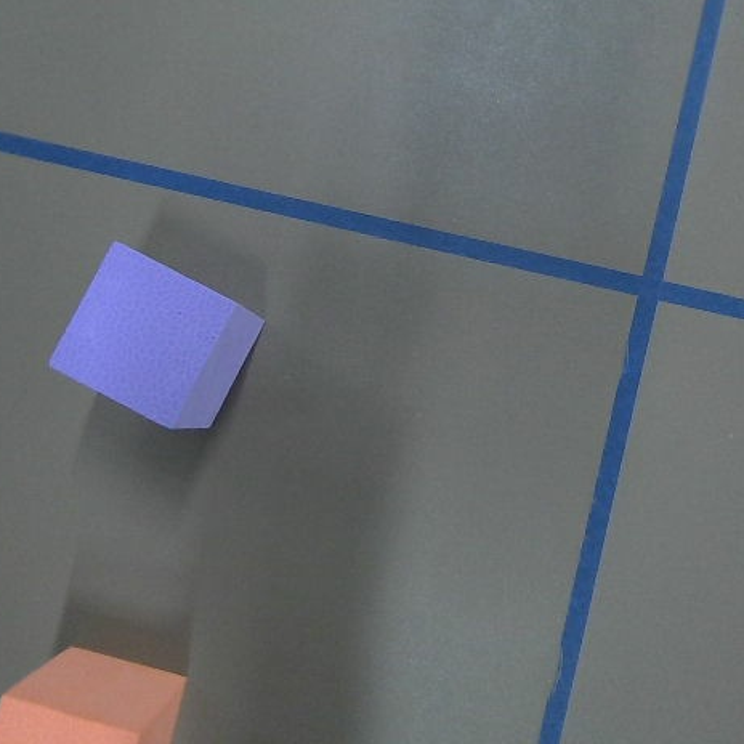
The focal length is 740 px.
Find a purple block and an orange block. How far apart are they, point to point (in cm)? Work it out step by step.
Purple block: pixel (153, 339), depth ~ 31.6 cm
Orange block: pixel (88, 696), depth ~ 32.4 cm
Offset across the image ~ 16.0 cm
Depth offset = 32.4 - 31.6 = 0.8 cm
Distance = sqrt(offset across the image**2 + depth offset**2) = sqrt(16.0**2 + 0.8**2) = 16.0 cm
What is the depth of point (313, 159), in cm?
38.2
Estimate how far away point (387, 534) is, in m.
0.37
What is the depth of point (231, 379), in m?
0.37
